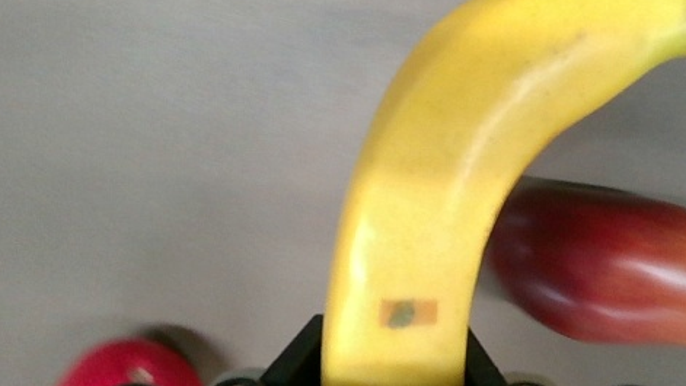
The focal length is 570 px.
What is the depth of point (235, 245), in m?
0.296
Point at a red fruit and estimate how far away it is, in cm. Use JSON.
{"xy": [609, 267], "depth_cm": 22.4}
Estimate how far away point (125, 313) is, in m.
0.307
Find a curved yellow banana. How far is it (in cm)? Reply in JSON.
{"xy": [551, 42], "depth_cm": 11.7}
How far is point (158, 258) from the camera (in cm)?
30.1
